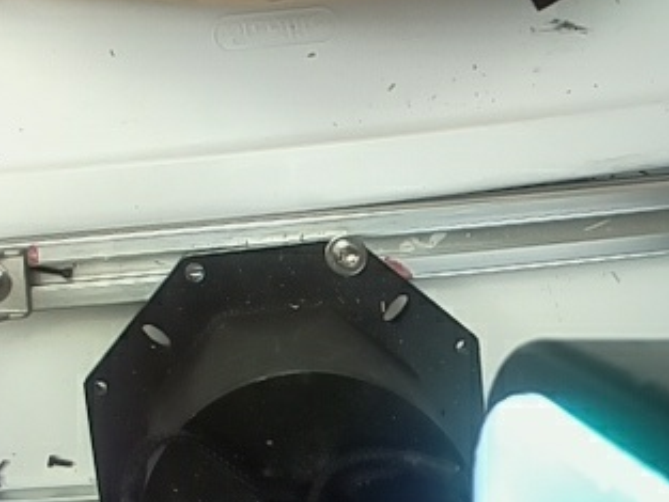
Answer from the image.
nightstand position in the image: No nightstand in this image
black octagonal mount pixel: column 285, row 377
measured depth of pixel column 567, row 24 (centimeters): 30.4
